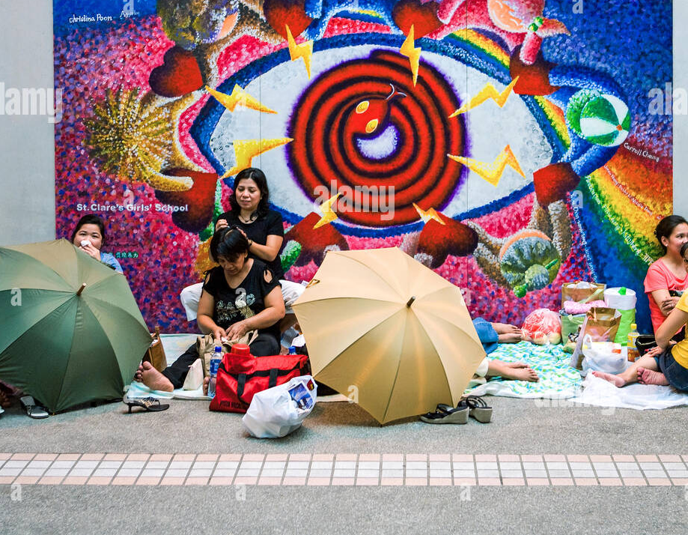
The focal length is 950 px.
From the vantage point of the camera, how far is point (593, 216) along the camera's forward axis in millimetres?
7778

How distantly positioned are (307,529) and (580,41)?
197 inches

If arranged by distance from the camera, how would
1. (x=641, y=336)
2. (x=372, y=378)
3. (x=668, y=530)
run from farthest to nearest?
(x=641, y=336), (x=372, y=378), (x=668, y=530)

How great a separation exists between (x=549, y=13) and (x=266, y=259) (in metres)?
3.04

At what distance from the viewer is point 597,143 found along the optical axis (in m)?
7.74

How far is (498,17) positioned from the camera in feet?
25.1

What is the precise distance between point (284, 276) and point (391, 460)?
3.02 m

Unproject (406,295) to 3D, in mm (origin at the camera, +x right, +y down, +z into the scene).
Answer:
(374, 166, 5669)

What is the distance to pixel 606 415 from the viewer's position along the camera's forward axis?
5.91 meters

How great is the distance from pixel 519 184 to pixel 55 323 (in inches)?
156

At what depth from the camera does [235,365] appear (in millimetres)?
5914

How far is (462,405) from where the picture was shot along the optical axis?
585cm

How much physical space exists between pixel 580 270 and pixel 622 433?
248 cm

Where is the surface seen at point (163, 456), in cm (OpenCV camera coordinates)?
(-97, 102, 520)

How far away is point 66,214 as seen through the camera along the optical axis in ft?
25.9

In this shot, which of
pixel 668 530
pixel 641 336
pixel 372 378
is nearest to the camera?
pixel 668 530

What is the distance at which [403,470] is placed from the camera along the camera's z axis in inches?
195

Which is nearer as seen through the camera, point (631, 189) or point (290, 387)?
point (290, 387)

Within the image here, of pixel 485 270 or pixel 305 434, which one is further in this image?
pixel 485 270

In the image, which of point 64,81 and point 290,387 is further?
point 64,81

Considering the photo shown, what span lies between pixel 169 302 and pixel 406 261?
2592 mm

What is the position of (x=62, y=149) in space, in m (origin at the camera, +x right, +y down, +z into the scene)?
(-2.31, -0.97, 7.83)

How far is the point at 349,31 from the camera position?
25.3 feet
